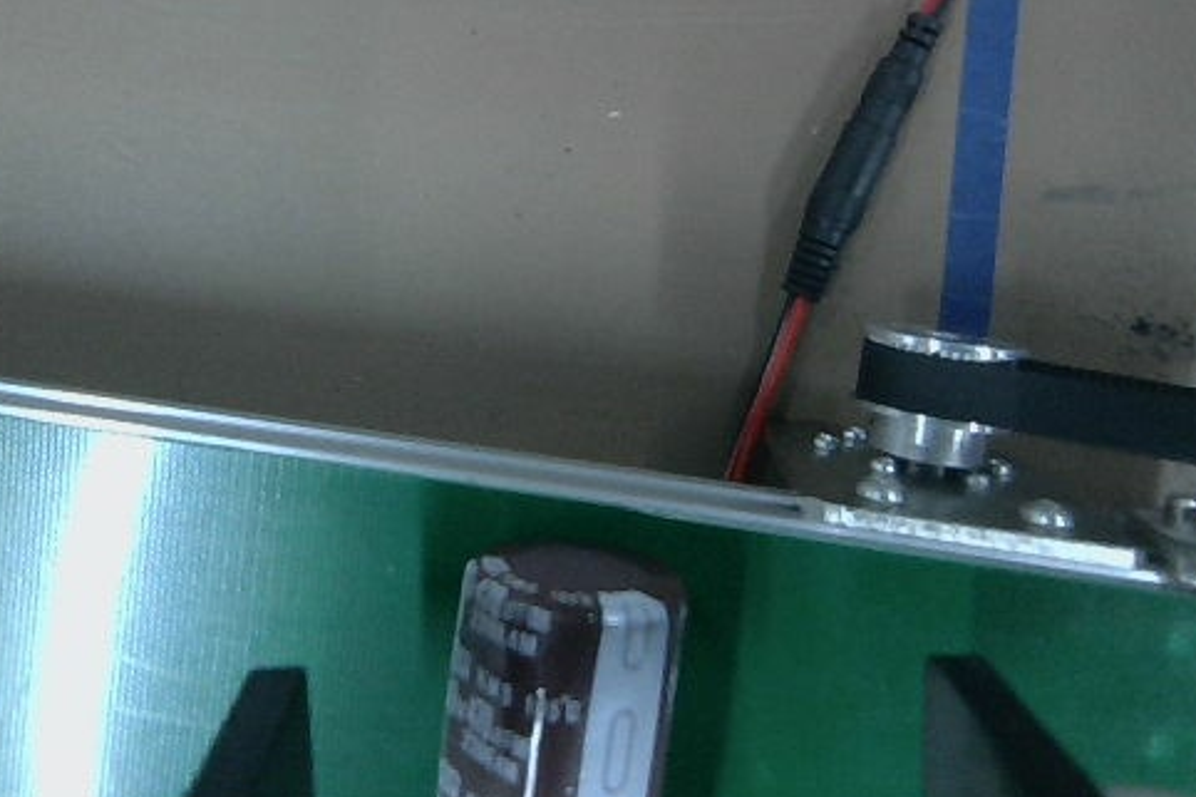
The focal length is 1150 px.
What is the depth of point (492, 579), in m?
0.16
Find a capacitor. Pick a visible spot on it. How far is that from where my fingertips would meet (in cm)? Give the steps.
Where the fingertips would meet: pixel (611, 696), depth ≈ 16.0 cm
Capacitor: pixel (557, 706), depth ≈ 15.3 cm
Forward = object depth − fingertip depth = 15.3 − 16.0 = -0.7 cm
Right of the fingertips ≈ -0.8 cm
Down from the fingertips ≈ -0.1 cm
Total distance = √(forward² + right² + down²) = √((-0.7)² + (-0.8)² + (-0.1)²) = 1.1 cm
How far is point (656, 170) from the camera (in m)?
0.23
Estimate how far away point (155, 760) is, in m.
0.18
